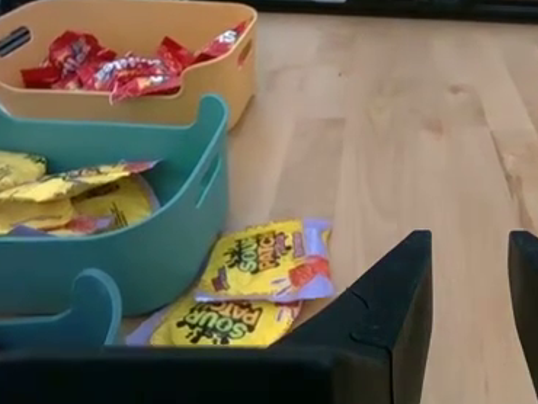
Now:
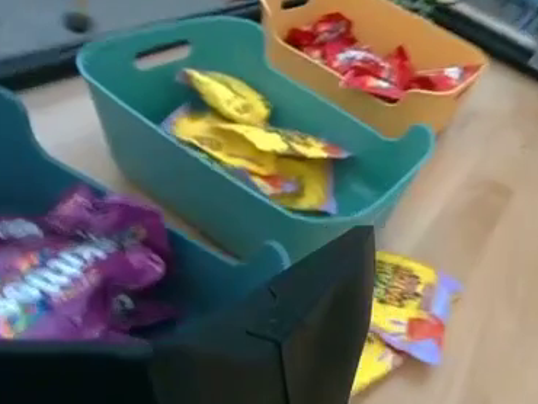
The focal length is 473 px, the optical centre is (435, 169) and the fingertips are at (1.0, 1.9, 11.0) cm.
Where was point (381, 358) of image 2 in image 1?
[279, 317]
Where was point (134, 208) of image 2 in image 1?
out of view
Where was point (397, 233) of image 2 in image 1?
[246, 208]
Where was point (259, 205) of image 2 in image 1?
[52, 247]
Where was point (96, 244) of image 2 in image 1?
out of view
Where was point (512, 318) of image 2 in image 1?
[388, 220]
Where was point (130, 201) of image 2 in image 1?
out of view
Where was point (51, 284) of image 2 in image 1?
out of view
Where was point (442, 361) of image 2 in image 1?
[336, 287]
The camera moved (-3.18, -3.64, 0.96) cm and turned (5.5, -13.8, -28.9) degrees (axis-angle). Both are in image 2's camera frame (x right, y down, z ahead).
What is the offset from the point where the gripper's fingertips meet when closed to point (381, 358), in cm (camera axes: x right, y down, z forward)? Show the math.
Same point in image 1: (279, 317)
Lens distortion: small
With the camera's turn undone = (279, 317) rotated by (-5.5, 13.8, 28.9) degrees = (331, 291)
Parallax in y = 291 - 358 = -67 px
Pixels from centre = 291 - 169 = 122 px
Depth = (focal length * move down - pixels from centre * move ahead) / parallax = (473 * (-3.64) - 122 * 0.96) / (-67) = (-1721.72 - 117.12) / (-67) = -1838.84 / (-67) = 27.4 cm
Right of the camera = (x - centre x) * depth / focal length = (381 - 435) * 27.4 / 473 = -3.1 cm
Down from the camera = (y - centre y) * depth / focal length = (358 - 169) * 27.4 / 473 = 10.9 cm
From the fingertips = (right, down, depth) - fingertips = (-3.1, 10.9, 27.4) - (1.0, 1.9, 11.0) = (-4.1, 9.0, 16.4) cm
Would the fingertips close on that exact spot? no
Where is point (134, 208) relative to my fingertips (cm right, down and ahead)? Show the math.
Same point in image 1: out of view, so can't triangulate
Depth by eye: about 22.0 cm
Right of the camera: about -14.2 cm
Down from the camera: about 1.8 cm
From the fingertips = (right, down, depth) - fingertips = (-14.2, 1.8, 22.0) - (1.0, 1.9, 11.0) = (-15.2, -0.1, 11.0) cm
Would the fingertips close on that exact spot? no
